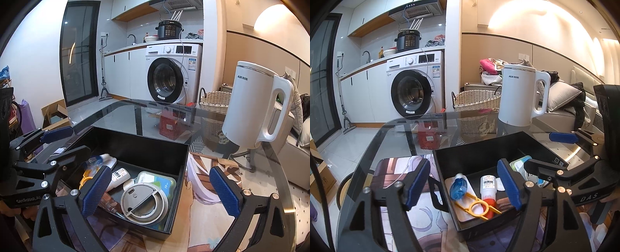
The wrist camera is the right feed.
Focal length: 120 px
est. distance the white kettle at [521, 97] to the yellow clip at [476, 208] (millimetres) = 373
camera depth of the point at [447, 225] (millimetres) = 125
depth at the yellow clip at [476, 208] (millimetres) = 144
